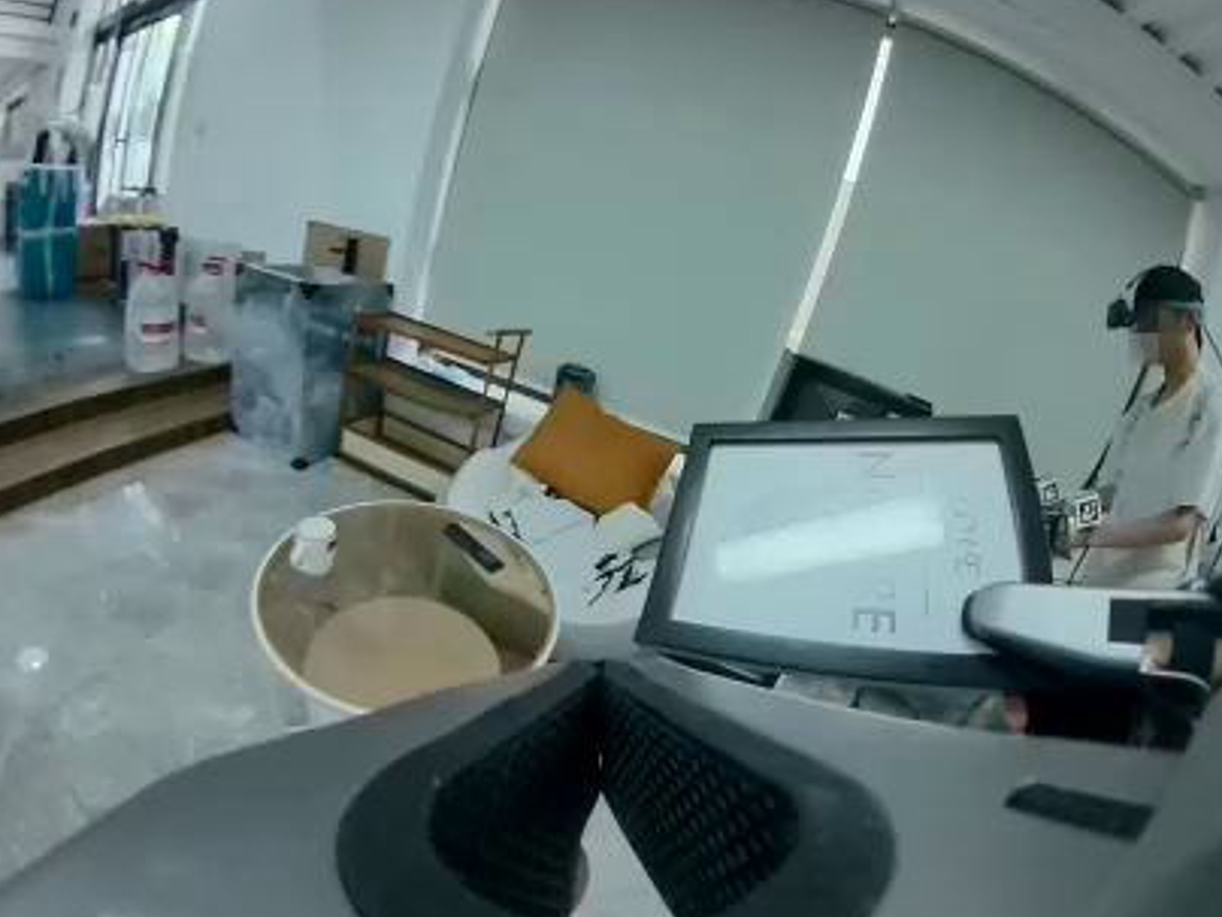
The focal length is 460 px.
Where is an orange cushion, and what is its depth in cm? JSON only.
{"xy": [603, 464], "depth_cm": 172.6}
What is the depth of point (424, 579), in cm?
115.6
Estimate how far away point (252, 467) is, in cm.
170.1
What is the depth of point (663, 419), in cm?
205.8
